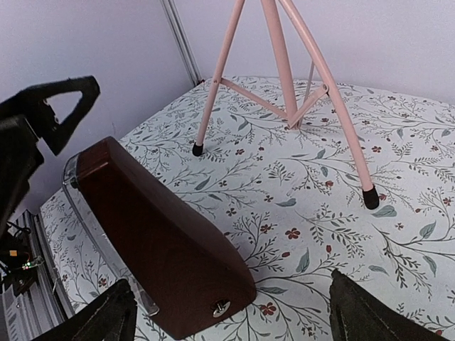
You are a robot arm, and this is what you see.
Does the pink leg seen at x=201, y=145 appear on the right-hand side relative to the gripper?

Nope

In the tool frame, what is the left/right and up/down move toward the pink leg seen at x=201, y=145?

49 millimeters left, then 61 millimeters down

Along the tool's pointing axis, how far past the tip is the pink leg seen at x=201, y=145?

357 millimeters

